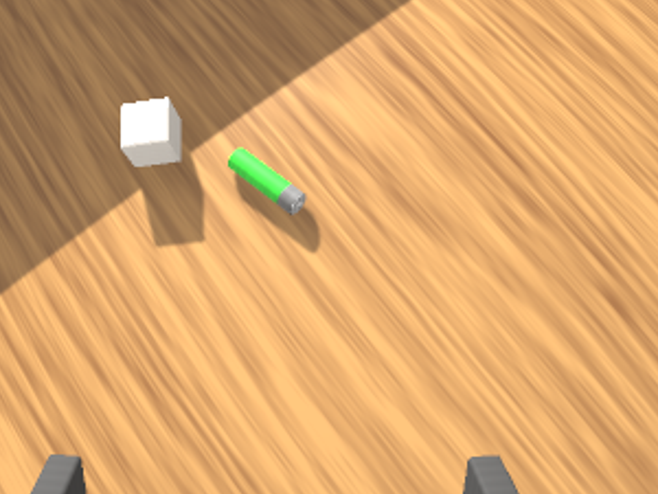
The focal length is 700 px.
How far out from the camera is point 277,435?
1.198 feet

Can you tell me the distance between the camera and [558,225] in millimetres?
389

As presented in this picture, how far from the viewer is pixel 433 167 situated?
1.335 ft

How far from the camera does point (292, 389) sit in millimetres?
372

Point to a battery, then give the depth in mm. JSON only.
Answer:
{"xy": [266, 181], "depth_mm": 398}

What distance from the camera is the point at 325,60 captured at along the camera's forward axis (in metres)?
0.438

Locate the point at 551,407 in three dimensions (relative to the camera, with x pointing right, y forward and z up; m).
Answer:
(0.119, 0.357, -0.086)

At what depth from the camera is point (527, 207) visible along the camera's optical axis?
0.394m

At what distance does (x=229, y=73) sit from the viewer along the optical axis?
441 millimetres

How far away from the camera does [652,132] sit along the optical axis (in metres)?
0.402

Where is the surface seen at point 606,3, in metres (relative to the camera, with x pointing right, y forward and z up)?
(0.192, 0.435, 0.164)

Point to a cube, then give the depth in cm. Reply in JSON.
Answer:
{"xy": [150, 132], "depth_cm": 39.8}
